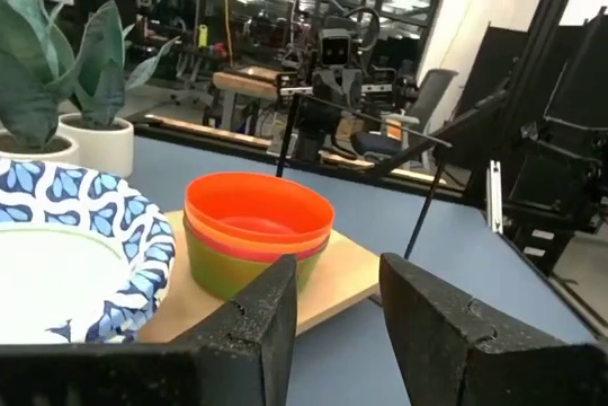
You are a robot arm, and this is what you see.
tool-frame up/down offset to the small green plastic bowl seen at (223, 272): down by 3.1 inches
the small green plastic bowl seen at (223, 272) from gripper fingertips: 6.7 inches
